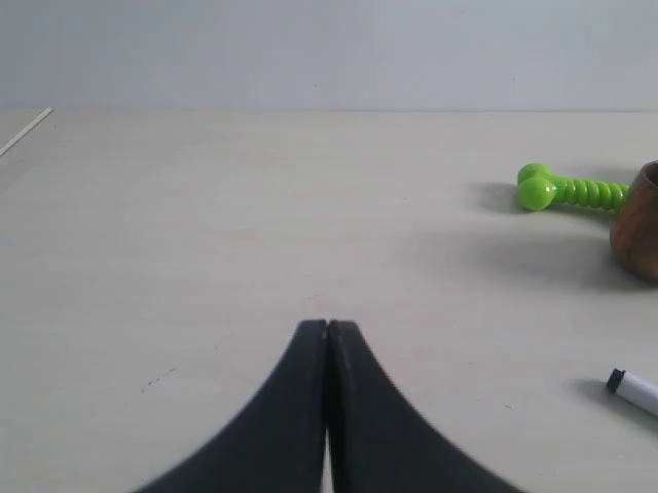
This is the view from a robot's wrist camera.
- nearest pick (the spot at (83, 270), the spot at (538, 460)): spot at (538, 460)
- the spot at (307, 388) range from camera (centimeters): 9
- sensor-to-spot at (333, 329) distance (centimeters): 11
- the spot at (533, 316) depth estimate (centimeters): 36
- camera-to-spot at (117, 434) distance (centimeters): 28
